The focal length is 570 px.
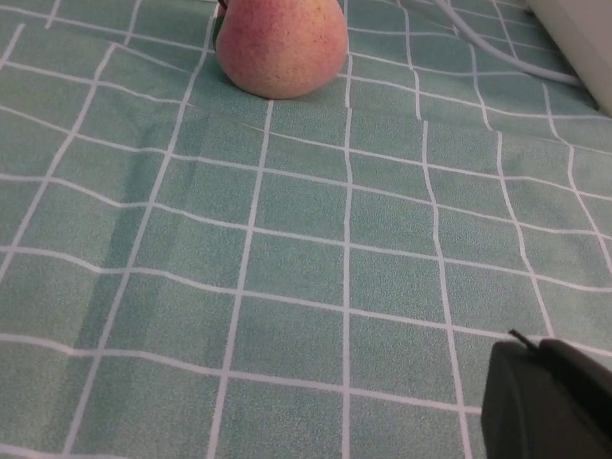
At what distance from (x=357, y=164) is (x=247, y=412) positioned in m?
0.161

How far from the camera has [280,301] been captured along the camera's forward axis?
0.240 m

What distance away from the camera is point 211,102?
1.061 feet

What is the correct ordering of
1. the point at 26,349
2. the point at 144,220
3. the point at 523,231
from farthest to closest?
the point at 523,231 > the point at 144,220 > the point at 26,349

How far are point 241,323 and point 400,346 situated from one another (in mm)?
67

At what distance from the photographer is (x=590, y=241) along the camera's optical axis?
0.322 meters

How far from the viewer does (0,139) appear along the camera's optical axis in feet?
0.863

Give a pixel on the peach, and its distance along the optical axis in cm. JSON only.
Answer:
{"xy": [281, 46], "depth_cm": 31.3}

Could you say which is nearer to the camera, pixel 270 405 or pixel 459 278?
pixel 270 405

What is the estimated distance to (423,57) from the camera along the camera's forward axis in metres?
0.426

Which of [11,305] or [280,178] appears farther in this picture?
[280,178]

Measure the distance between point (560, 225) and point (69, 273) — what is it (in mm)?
257

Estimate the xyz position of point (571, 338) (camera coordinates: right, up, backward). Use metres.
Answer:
(0.123, -0.050, -0.267)

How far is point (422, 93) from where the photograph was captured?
0.389m

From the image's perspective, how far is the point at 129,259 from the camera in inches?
9.27

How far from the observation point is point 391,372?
22.9cm

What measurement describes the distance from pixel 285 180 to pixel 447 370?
0.122 m

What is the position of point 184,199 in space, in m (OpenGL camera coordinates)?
(-0.056, 0.014, -0.266)
